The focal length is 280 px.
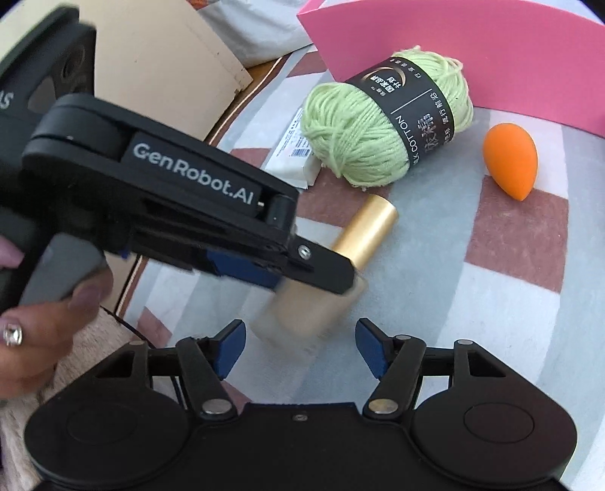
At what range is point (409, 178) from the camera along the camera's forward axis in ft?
0.684

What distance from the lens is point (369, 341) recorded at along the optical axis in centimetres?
11.0

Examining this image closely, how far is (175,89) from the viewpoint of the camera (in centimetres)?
29.5

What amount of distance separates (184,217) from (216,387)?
0.058 metres

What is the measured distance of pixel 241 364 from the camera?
0.206 meters

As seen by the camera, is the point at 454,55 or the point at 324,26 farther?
the point at 324,26

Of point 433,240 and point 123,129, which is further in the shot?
point 433,240

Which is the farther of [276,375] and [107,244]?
[276,375]

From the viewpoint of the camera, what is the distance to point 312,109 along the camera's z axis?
177 mm

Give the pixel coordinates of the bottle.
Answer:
(303,314)

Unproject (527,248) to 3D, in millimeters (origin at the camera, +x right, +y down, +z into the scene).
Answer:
(151, -6, 145)

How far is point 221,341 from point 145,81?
338mm

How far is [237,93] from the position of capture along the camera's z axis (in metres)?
0.379

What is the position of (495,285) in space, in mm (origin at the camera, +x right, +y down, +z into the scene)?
(123, 18, 149)

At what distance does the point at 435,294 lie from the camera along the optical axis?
167 mm

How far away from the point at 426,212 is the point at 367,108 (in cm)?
8.5

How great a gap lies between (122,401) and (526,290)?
205mm

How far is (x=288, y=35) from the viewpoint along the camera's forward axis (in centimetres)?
34.2
